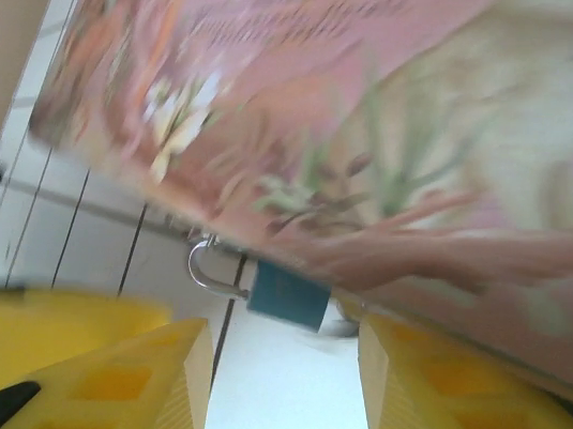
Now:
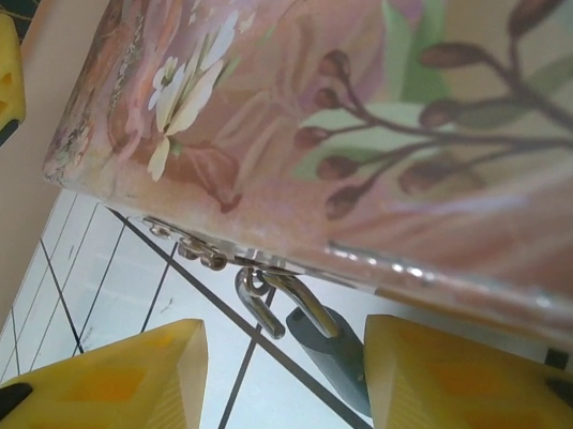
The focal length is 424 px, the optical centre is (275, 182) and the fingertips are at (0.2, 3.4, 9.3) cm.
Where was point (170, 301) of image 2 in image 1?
[147, 257]
